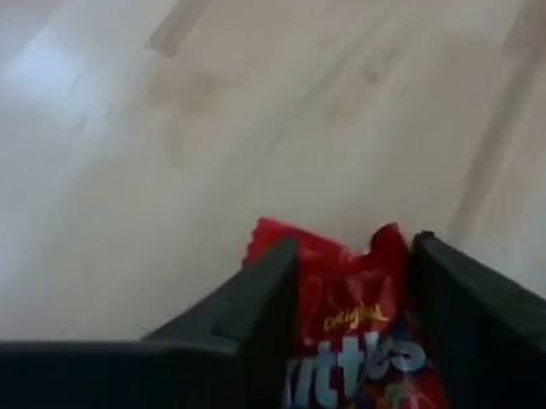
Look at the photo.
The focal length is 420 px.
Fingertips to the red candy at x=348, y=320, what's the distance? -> Right now, the red candy at x=348, y=320 is 1.9 cm from the gripper tips.
